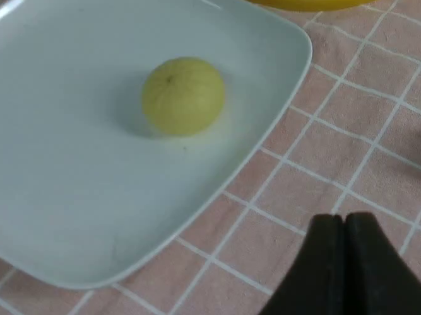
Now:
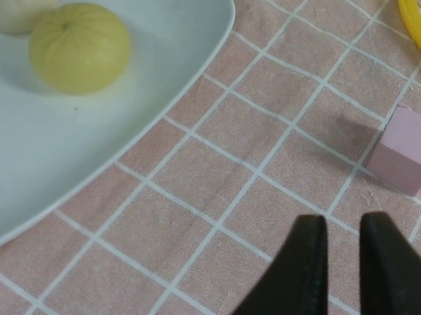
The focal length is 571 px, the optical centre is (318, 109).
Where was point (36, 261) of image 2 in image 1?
[165, 283]
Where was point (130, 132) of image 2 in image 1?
[232, 164]
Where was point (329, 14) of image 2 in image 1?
[399, 36]
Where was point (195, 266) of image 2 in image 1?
hidden
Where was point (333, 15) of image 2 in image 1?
[402, 37]
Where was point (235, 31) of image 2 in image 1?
[314, 63]
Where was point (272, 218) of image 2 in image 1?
hidden
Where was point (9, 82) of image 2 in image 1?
[128, 131]
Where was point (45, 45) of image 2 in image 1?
[155, 96]
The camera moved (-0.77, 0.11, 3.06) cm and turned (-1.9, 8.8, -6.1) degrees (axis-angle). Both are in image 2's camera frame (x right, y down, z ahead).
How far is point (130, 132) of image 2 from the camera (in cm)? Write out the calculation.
Same point in image 1: (232, 164)
Lens distortion: small
With the camera's turn undone = (232, 164) rotated by (1.9, -8.8, 6.1) degrees = (135, 132)
Shift in x = 135 - 130 = 5 px, too small to triangulate
Depth ≈ 32.5 cm
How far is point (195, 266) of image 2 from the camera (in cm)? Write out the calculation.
Same point in image 1: hidden, so can't triangulate
Depth ≈ 30.0 cm
